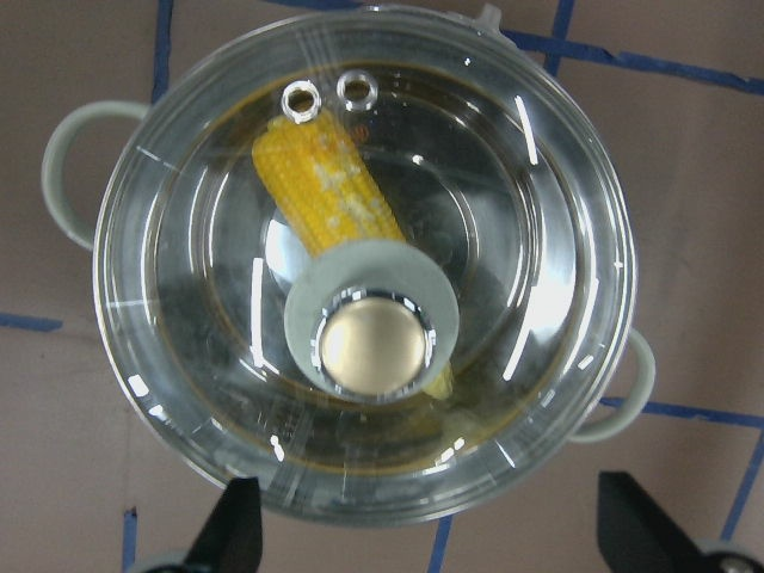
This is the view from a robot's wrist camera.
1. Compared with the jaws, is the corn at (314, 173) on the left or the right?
left
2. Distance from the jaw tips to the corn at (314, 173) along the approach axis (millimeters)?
129
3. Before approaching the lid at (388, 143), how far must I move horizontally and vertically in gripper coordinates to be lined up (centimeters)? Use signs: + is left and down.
1.0, -12.8
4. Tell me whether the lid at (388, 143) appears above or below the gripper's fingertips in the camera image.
above
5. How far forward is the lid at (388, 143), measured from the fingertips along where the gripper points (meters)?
0.184
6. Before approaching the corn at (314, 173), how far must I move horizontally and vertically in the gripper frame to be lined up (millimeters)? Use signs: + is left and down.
48, -104
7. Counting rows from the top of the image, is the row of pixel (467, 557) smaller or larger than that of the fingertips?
larger
